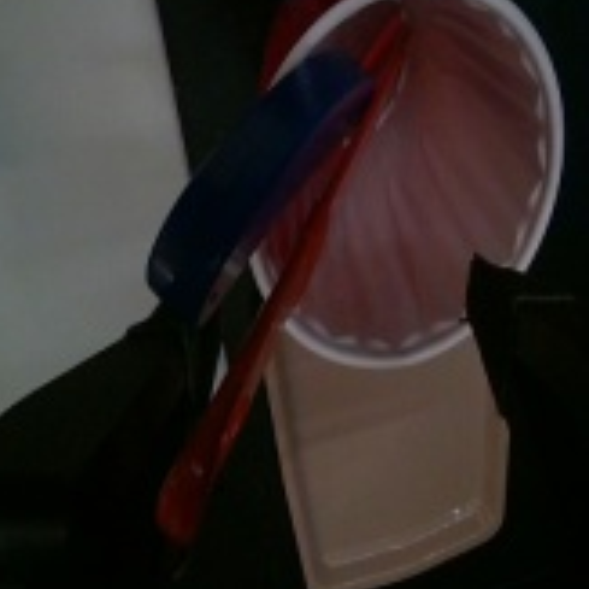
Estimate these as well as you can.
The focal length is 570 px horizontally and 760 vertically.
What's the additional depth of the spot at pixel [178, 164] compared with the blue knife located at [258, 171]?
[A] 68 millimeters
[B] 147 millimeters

[B]

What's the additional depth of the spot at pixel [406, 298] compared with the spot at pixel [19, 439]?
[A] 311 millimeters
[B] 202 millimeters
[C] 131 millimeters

[C]

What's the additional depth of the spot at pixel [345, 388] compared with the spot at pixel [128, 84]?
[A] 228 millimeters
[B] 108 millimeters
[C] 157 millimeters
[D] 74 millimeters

[B]

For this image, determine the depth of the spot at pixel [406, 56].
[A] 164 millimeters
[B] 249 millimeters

[B]

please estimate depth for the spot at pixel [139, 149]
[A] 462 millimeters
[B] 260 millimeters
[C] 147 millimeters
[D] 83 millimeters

[B]

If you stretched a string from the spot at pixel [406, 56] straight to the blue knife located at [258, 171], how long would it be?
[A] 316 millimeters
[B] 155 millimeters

[B]

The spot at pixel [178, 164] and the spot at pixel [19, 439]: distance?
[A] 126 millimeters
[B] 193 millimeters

[B]

